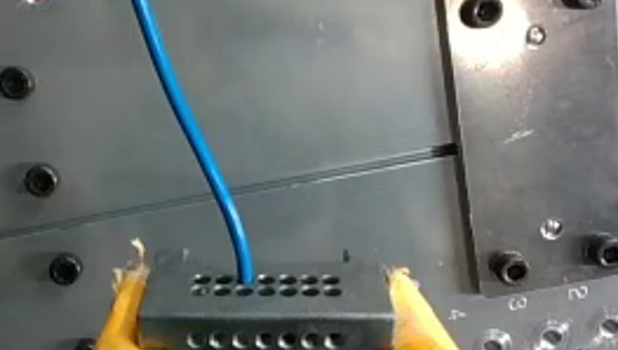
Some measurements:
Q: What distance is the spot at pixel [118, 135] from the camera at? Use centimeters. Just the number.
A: 21.7
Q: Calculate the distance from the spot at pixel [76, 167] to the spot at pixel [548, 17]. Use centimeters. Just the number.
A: 15.0
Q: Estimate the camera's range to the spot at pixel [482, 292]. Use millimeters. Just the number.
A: 235
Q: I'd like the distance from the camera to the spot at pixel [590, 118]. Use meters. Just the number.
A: 0.226
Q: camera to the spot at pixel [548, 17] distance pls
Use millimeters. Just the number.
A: 218
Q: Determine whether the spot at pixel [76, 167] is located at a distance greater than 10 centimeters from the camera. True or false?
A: true
